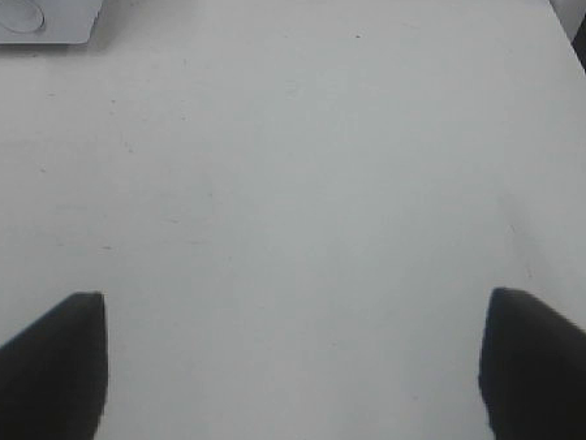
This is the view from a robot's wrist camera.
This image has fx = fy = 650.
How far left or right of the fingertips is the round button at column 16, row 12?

Looks like 19.8 centimetres left.

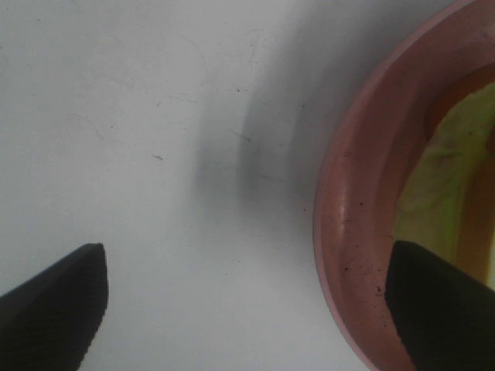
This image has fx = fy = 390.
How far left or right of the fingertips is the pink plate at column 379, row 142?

Looks like 6.5 centimetres right.

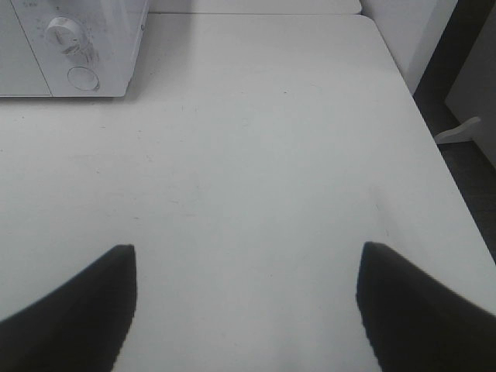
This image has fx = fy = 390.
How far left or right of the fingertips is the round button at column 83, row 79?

Looks like 19.7 centimetres left.

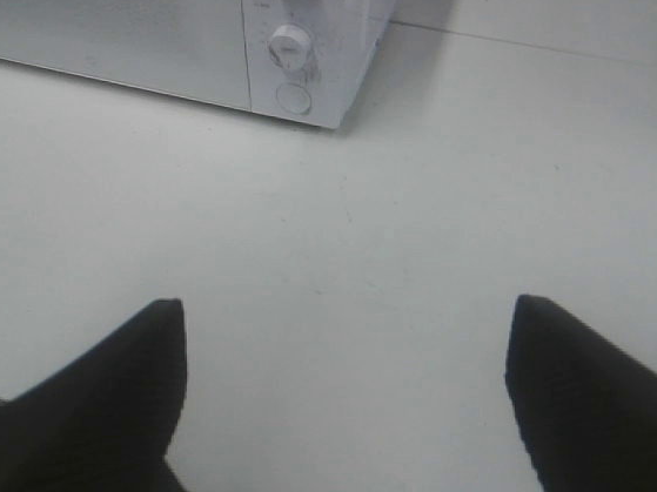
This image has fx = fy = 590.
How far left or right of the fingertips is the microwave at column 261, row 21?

Looks like 6.6 centimetres left.

